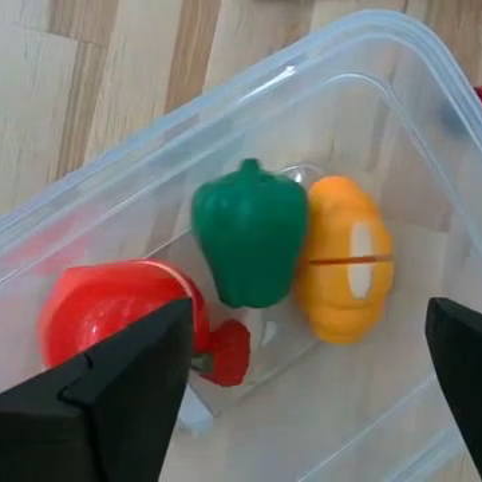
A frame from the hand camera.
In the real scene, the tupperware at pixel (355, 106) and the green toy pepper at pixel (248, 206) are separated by 9.3 centimeters, point to point.
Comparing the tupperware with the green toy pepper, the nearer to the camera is the green toy pepper.
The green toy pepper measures 4.2 centimeters across.
